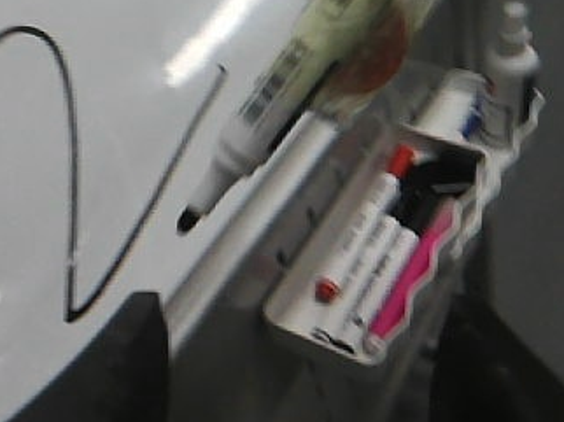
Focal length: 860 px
range the marker at (302, 56) to the spot at pixel (347, 21) = 13 mm
less depth (the marker at (302, 56) vs the small bottle at (512, 48)) = the marker
the spot at pixel (281, 81) range from camera = 197 mm
the small bottle at (512, 48) distance from the spot at pixel (274, 121) = 482 mm
closest to lens, the spot at pixel (165, 387) or the spot at pixel (274, 121) = the spot at pixel (165, 387)
depth to the spot at pixel (137, 196) = 391 mm
larger camera distance the spot at pixel (494, 46) or the spot at pixel (112, 347) = the spot at pixel (494, 46)
depth reading for the spot at pixel (347, 21) = 194 mm
